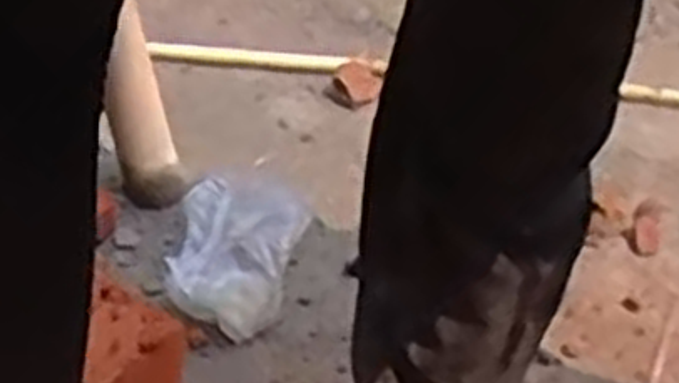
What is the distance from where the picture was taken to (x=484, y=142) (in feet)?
2.703

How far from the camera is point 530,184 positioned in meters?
0.871

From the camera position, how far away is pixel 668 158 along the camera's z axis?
1.598m

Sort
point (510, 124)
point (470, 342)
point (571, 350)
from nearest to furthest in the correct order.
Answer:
point (510, 124) < point (470, 342) < point (571, 350)

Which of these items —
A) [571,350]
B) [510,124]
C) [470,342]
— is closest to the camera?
[510,124]

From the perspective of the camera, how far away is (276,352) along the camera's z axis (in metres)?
1.331

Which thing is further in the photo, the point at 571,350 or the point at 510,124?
the point at 571,350

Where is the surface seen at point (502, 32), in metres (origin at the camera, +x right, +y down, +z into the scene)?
(0.103, -0.101, 0.781)

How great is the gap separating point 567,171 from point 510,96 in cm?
10.8

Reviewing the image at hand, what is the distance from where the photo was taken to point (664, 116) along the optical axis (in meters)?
1.631

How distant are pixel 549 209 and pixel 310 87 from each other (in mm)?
854

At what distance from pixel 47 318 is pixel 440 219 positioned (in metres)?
0.494

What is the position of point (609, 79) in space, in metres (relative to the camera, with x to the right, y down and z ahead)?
(0.182, -0.075, 0.835)

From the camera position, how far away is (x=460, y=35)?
0.780 metres

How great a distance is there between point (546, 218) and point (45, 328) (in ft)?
1.904

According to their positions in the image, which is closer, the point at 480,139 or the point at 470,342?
the point at 480,139

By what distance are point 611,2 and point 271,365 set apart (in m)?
0.663

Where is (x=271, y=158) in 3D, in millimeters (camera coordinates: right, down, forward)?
(-90, -44, 1591)

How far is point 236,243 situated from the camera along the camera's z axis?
1339mm

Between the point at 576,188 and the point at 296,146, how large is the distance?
0.759m

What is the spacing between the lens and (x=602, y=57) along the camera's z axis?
0.816m

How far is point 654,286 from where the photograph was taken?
1.427m
